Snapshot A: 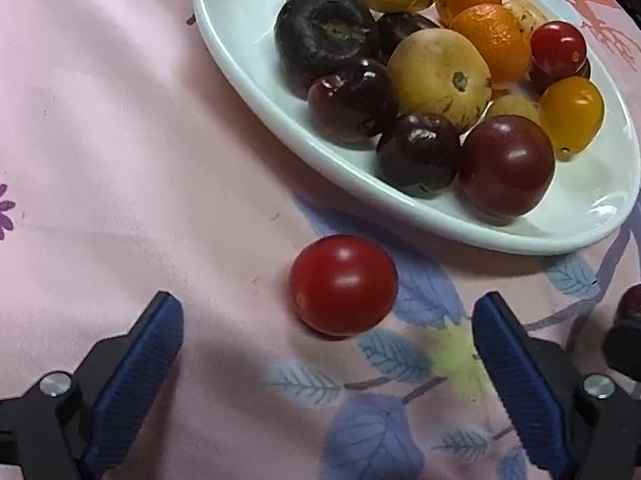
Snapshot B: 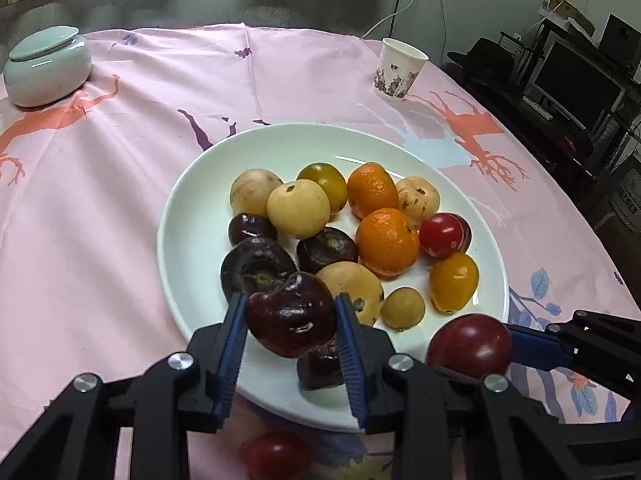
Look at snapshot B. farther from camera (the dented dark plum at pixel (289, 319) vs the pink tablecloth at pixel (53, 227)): the pink tablecloth
